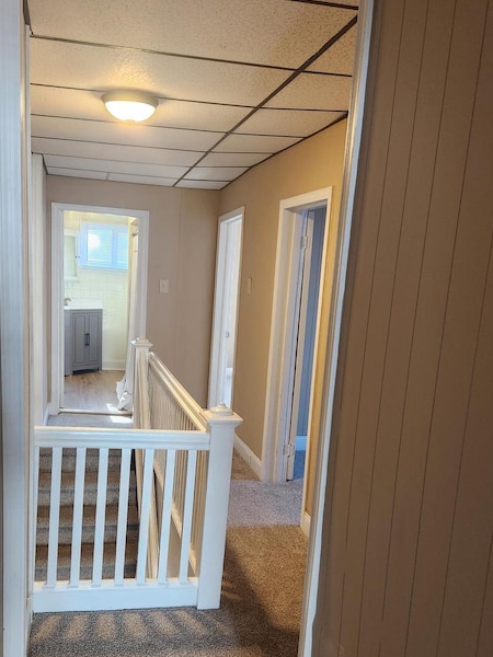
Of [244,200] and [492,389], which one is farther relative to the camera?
[244,200]

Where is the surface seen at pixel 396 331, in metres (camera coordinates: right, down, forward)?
(0.30, 0.01, 1.09)

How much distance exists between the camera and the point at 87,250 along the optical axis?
7.68 metres

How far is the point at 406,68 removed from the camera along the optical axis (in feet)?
3.74

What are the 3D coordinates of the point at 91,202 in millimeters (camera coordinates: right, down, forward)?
(-1497, -1205, 5003)

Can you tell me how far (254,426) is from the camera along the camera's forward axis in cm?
400

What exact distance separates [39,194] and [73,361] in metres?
3.38

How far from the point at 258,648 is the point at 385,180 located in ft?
5.86

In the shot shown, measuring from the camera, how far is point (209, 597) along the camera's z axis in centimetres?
218

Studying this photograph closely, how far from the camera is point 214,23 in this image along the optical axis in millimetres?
1818

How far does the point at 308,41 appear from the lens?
1.94m

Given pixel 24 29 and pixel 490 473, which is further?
pixel 24 29

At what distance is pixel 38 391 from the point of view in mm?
3746

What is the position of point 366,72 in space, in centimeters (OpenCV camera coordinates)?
(27, -59, 129)

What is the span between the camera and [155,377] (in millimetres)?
3540

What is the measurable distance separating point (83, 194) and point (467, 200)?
461 centimetres

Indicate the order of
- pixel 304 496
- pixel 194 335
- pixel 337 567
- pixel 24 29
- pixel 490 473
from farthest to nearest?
1. pixel 194 335
2. pixel 304 496
3. pixel 24 29
4. pixel 337 567
5. pixel 490 473

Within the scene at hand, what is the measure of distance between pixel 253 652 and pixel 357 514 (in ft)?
3.80

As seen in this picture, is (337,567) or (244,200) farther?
(244,200)

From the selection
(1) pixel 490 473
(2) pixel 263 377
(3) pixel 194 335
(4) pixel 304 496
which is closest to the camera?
(1) pixel 490 473

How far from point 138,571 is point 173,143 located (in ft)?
8.71

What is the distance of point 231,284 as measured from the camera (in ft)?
17.1

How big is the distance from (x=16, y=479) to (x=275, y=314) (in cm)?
235
